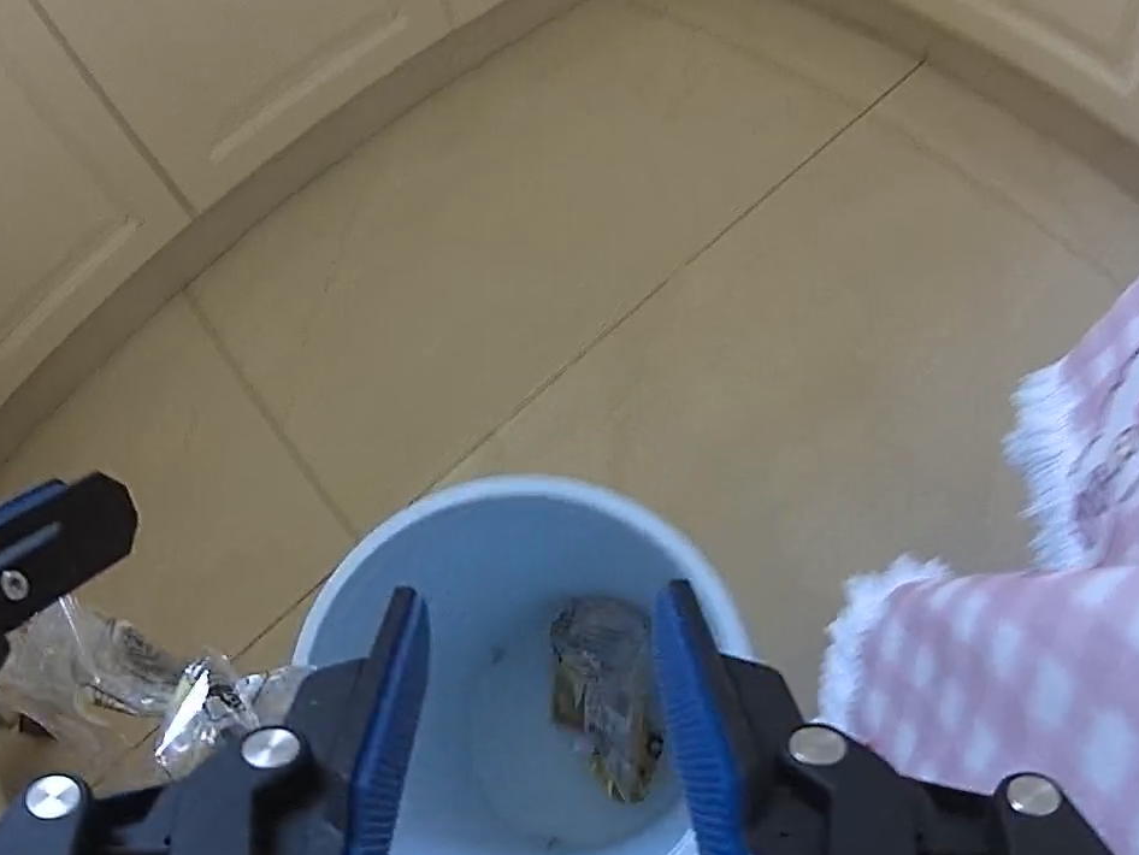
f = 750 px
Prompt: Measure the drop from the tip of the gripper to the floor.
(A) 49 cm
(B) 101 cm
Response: (A) 49 cm

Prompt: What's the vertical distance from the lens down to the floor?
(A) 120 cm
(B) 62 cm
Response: (B) 62 cm

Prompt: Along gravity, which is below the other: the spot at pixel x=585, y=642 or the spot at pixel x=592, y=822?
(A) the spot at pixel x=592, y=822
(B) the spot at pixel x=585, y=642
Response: (A) the spot at pixel x=592, y=822

